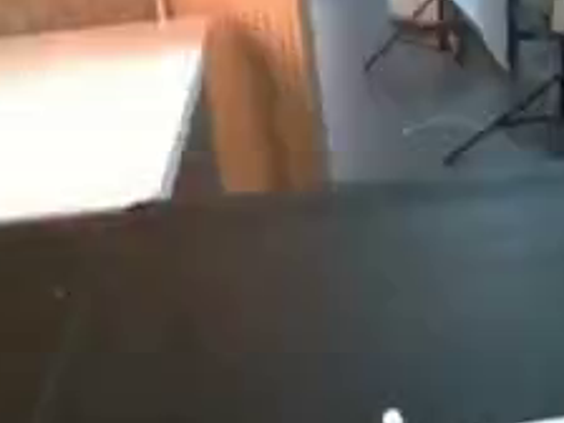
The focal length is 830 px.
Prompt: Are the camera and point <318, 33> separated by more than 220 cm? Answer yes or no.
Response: yes

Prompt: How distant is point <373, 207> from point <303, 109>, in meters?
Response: 0.504 m

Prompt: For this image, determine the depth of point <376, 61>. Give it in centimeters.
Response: 357.1 cm

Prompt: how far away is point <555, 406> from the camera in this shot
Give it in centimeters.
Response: 37.8 cm

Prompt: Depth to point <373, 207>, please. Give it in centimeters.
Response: 57.7 cm

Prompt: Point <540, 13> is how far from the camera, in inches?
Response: 133.7 in

